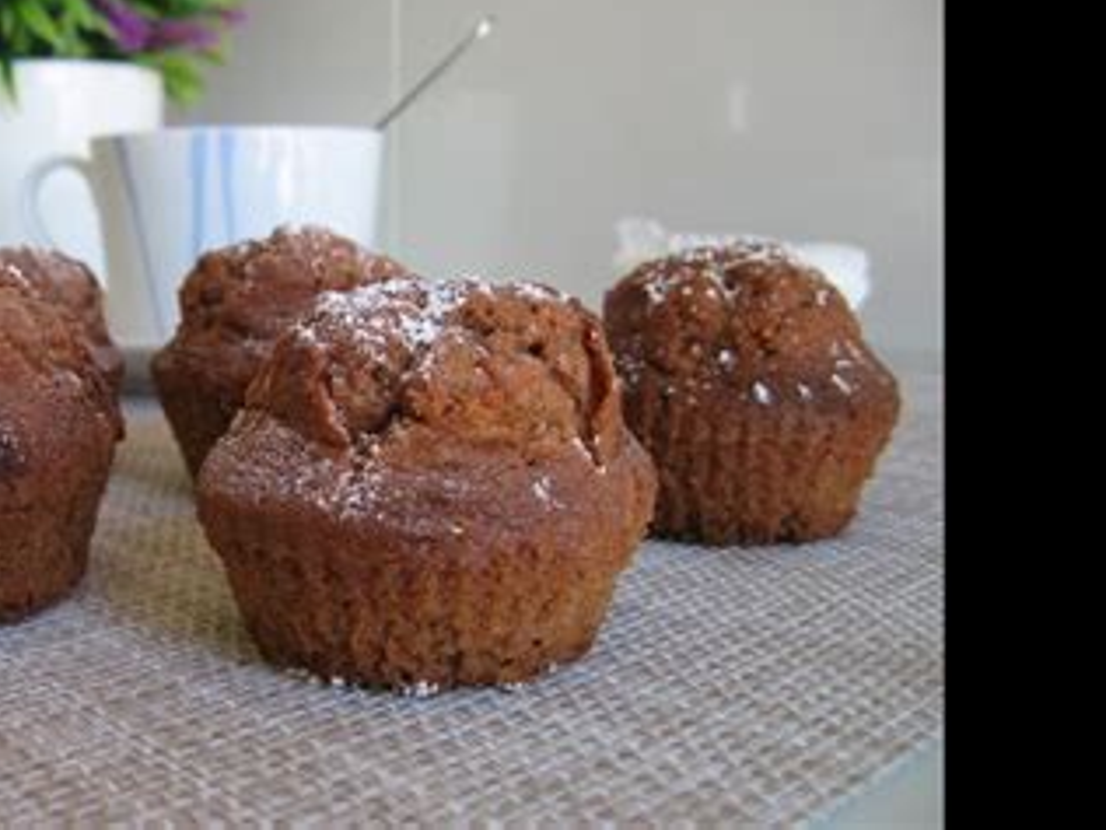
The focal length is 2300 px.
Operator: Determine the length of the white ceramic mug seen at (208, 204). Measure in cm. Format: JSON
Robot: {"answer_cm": 10.5}
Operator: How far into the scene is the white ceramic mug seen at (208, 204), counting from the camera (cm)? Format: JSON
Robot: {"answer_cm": 67.5}
